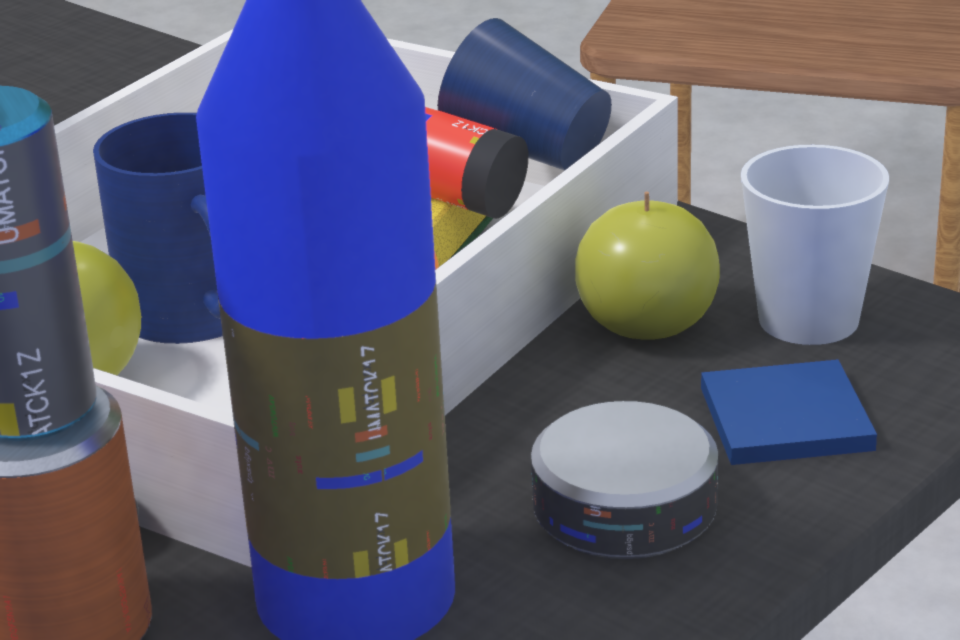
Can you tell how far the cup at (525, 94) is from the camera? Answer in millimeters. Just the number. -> 1123
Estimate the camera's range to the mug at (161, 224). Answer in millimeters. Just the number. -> 1053
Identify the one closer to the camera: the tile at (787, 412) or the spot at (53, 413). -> spot at (53, 413)
